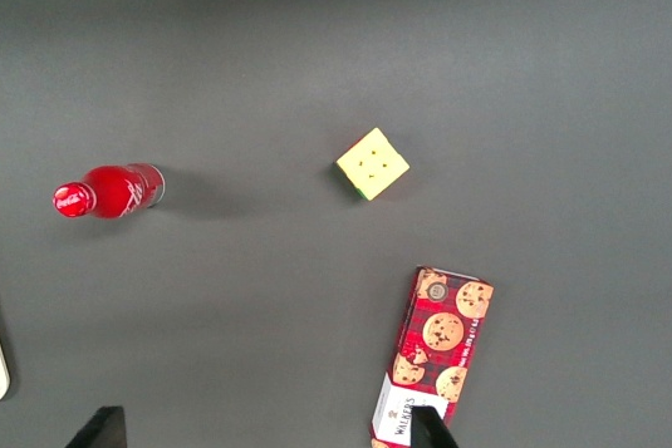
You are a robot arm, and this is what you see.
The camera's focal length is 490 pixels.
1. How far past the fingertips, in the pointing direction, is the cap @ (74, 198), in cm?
25.2
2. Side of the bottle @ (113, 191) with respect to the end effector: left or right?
left
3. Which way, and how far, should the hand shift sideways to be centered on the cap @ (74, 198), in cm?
17.2 to the left
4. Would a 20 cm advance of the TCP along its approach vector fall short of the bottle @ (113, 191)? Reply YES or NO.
YES
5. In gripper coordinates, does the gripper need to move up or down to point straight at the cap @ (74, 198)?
up
